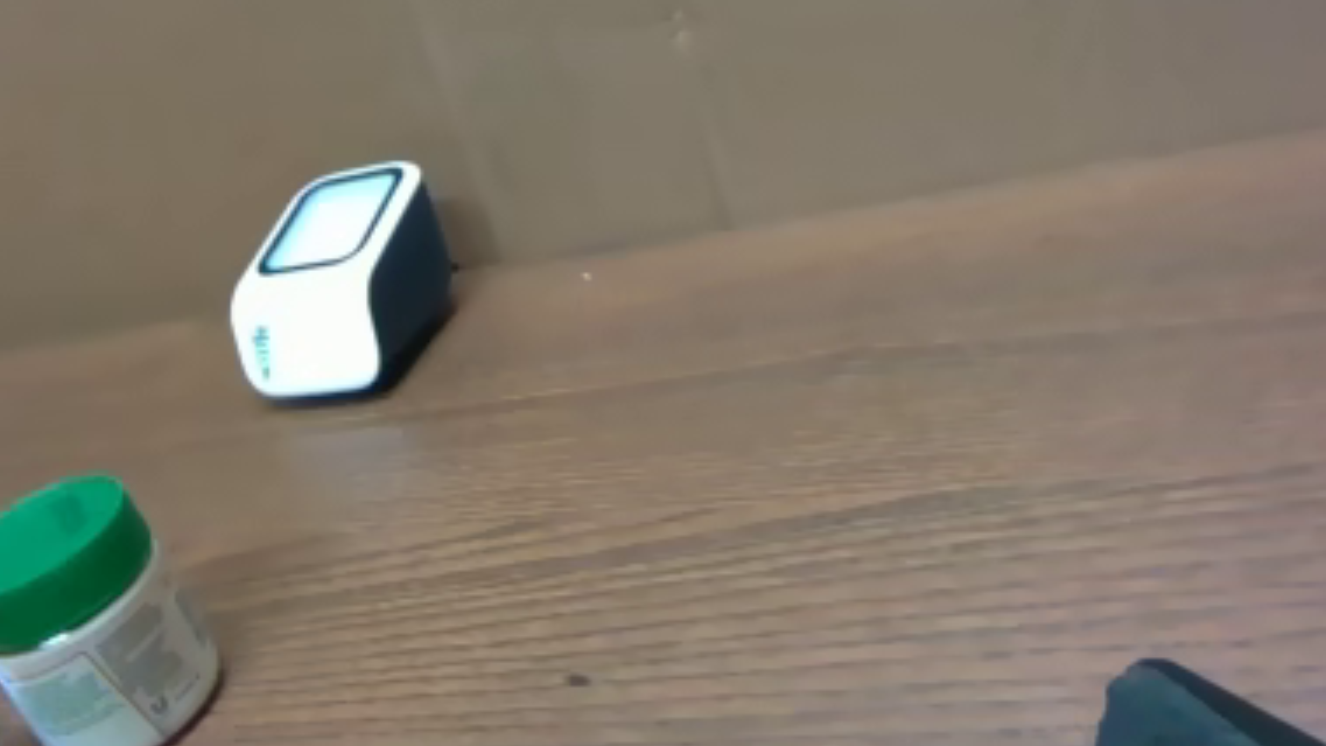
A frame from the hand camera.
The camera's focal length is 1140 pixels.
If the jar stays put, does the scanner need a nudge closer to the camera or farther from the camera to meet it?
Closer.
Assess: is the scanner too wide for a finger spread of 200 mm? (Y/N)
N.
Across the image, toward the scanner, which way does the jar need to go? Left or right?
Right.
